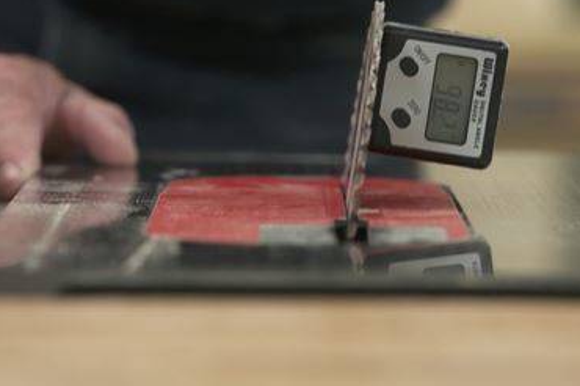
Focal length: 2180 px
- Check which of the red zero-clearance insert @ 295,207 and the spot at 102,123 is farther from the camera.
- The spot at 102,123
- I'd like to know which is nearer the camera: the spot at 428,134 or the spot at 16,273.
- The spot at 16,273
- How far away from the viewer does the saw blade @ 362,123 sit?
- Approx. 834mm
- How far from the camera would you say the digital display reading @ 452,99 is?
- Approx. 843mm
